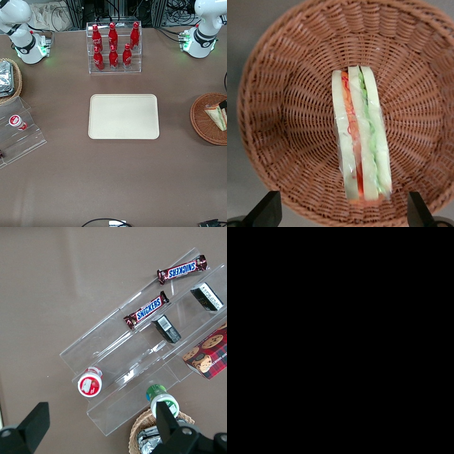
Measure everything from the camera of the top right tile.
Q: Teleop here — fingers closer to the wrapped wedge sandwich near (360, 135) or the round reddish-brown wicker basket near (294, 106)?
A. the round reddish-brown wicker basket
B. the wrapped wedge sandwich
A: B
